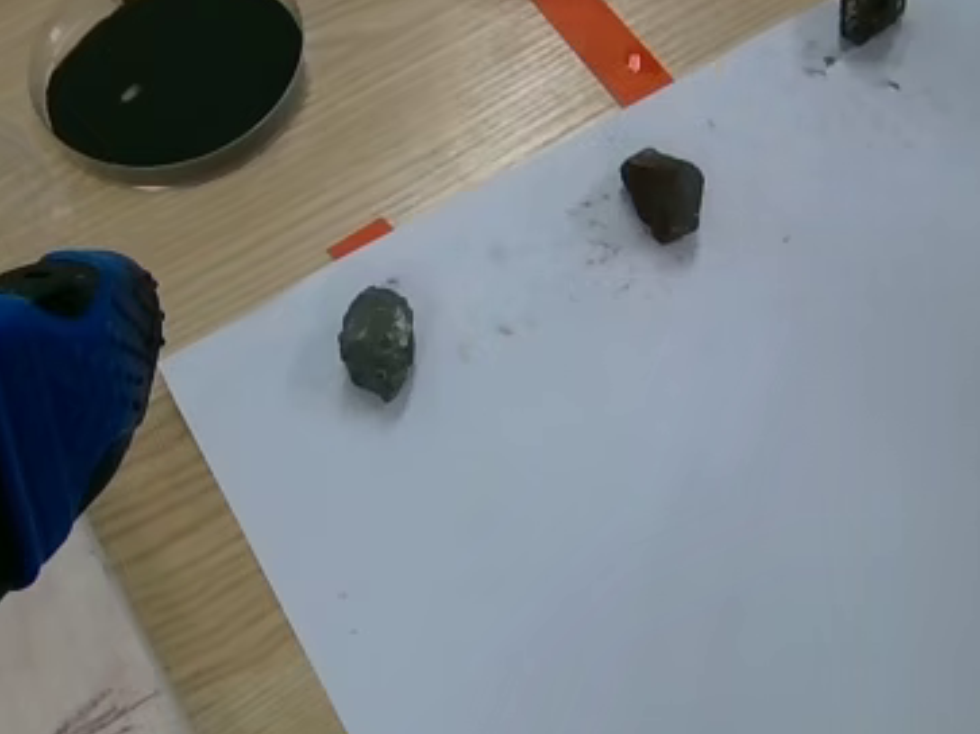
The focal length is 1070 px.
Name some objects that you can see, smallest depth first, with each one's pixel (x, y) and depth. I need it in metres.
dark rock: [376, 344], 0.280 m
dark rock: [665, 192], 0.298 m

